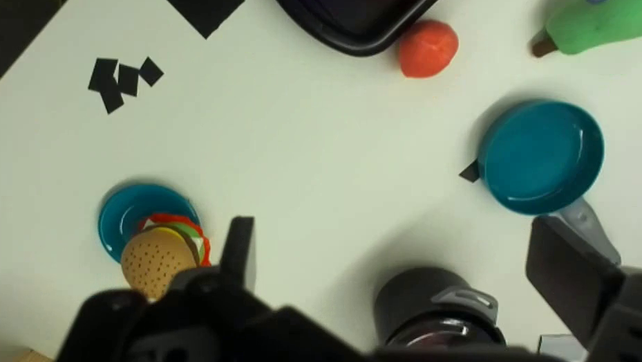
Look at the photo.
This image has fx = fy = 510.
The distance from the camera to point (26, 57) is 43 centimetres.
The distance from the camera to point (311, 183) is 50 centimetres.
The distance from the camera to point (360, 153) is 50 centimetres.
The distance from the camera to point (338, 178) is 50 centimetres.
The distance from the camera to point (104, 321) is 10 centimetres.
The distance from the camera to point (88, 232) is 50 centimetres.
